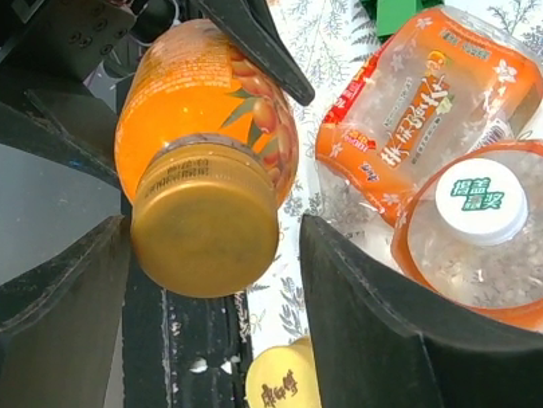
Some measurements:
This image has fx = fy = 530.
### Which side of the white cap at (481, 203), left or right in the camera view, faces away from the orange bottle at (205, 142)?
right

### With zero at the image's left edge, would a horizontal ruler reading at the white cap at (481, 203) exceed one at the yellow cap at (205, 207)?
yes

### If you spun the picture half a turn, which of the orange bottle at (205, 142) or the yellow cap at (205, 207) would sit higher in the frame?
the yellow cap

